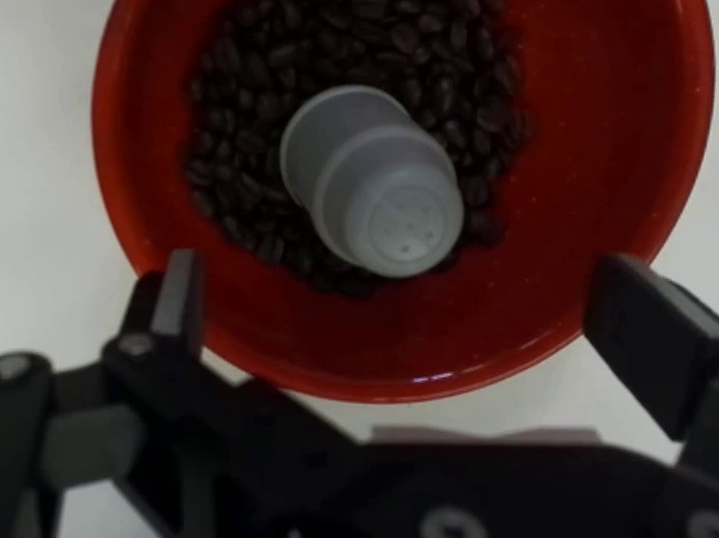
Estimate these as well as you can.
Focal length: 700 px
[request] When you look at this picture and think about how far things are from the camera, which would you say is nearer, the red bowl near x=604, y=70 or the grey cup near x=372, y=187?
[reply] The grey cup.
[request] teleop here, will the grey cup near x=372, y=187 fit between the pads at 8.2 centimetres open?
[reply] Yes.
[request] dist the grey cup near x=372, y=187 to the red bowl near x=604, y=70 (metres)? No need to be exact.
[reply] 0.09 metres.
